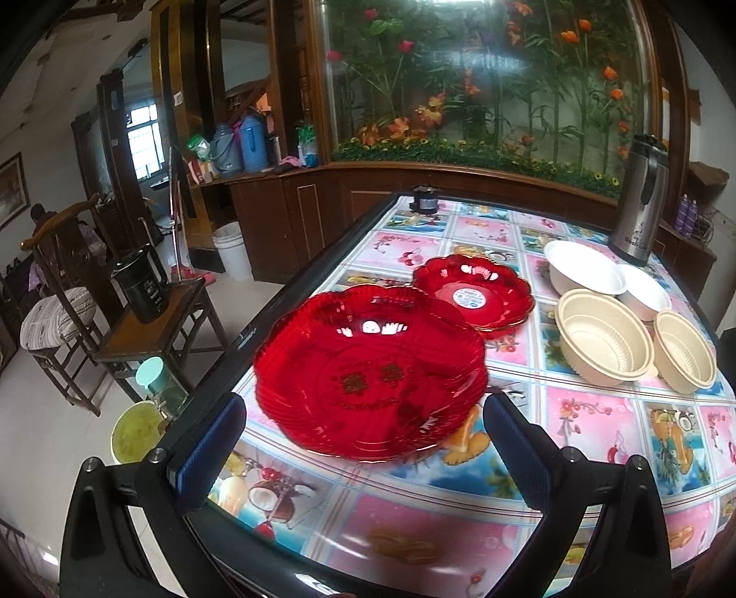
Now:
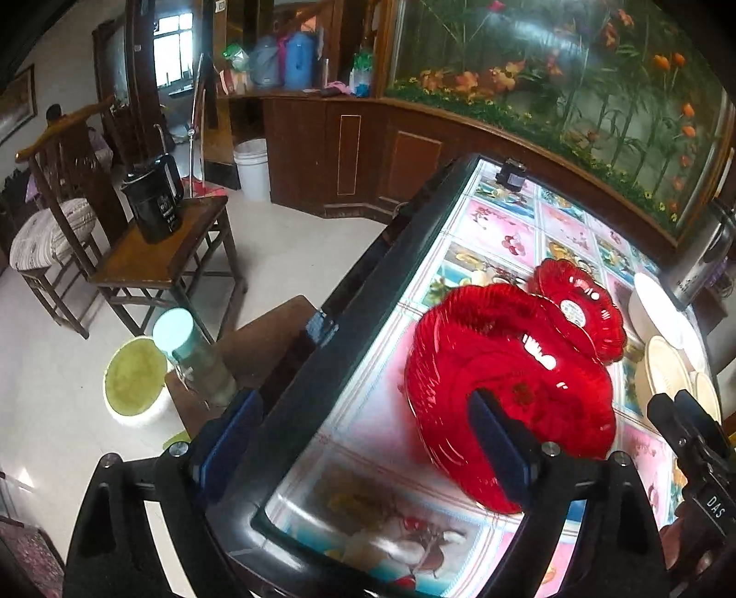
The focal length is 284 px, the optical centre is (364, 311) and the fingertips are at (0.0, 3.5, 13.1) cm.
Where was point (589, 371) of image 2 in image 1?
[464, 339]
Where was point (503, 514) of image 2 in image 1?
[361, 477]
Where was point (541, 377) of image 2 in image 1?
[416, 356]
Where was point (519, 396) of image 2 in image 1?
[386, 375]
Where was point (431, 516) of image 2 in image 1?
[285, 469]
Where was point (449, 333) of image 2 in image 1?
[308, 334]
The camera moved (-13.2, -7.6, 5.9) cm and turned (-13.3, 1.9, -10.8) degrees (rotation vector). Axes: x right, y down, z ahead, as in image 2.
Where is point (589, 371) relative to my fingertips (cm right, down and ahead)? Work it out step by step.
Same point in image 1: (464, 339)
Lens distortion: too large to triangulate
Estimated depth ≈ 22.5 cm
Right of the camera ≈ 23.8 cm
Down from the camera ≈ 6.3 cm
From the fingertips = (right, down, depth) - fingertips = (23.8, 6.3, 22.5) - (0.0, 3.5, 13.1) = (23.8, 2.8, 9.4) cm
Would closing now pinch that exact spot? no
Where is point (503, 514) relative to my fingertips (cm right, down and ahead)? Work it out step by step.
Same point in image 1: (361, 477)
Lens distortion: too large to triangulate
Estimated depth ≈ 15.2 cm
Right of the camera ≈ 10.3 cm
Down from the camera ≈ 15.1 cm
From the fingertips = (right, down, depth) - fingertips = (10.3, 15.1, 15.2) - (0.0, 3.5, 13.1) = (10.3, 11.6, 2.1) cm
Would closing now pinch that exact spot? no
